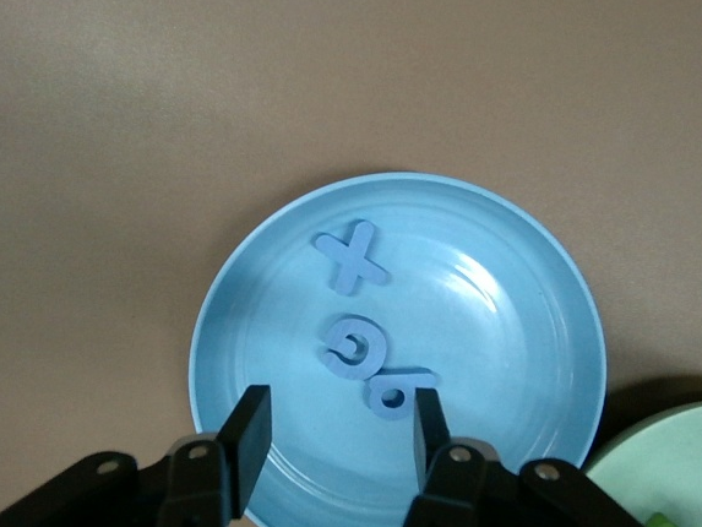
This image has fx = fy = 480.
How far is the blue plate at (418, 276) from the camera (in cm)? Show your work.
Physical size ≈ 19.2 cm
Edge pixels: (194, 421), (582, 277)
Apparent size = √((582 − 194)² + (421 − 277)²) = 414 px
Depth = focal length × physical size ÷ apparent size = 480 × 19.2 ÷ 414 = 22.3 cm
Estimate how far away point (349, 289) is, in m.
0.236
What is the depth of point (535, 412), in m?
0.241
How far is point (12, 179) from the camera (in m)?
0.233
